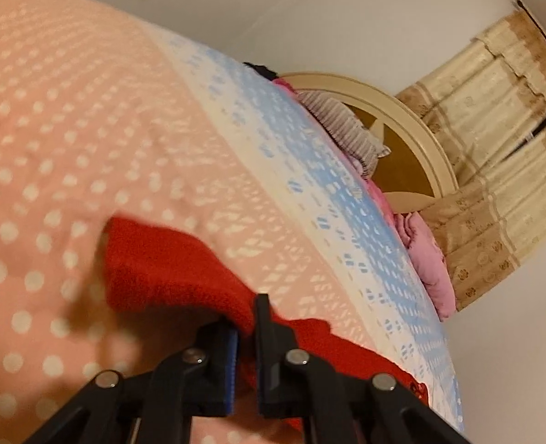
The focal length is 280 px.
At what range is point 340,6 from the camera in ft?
4.917

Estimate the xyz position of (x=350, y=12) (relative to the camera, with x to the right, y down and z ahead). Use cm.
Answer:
(57.2, -144.2, 149.4)

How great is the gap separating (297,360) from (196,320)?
0.090m

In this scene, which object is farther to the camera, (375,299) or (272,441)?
(375,299)

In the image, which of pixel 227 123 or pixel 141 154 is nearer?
pixel 141 154

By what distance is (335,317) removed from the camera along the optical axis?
0.956ft

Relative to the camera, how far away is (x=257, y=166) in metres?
0.365

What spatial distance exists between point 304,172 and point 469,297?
6.024 ft

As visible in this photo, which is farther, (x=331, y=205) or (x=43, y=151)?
(x=331, y=205)

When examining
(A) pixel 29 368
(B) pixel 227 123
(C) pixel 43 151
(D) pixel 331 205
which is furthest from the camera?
(D) pixel 331 205

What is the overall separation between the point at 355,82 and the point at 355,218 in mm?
1315

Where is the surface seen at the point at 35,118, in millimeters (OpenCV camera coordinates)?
(-149, -69, 122)

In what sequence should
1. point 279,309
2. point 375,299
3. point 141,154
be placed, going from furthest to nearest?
point 375,299, point 279,309, point 141,154

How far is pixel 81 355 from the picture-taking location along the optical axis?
0.086 metres

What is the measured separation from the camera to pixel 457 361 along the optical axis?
170.3 centimetres

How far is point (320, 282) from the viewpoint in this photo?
312 mm

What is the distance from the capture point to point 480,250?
1516 mm

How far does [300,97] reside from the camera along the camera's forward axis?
4.571 feet

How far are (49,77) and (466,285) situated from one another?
2.183 metres

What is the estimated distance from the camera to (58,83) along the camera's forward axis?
0.152 meters

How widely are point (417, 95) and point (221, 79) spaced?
1.525 meters

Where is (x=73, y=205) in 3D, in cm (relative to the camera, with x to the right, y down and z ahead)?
(-10.6, -1.0, 12.2)

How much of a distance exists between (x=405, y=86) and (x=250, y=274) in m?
1.821
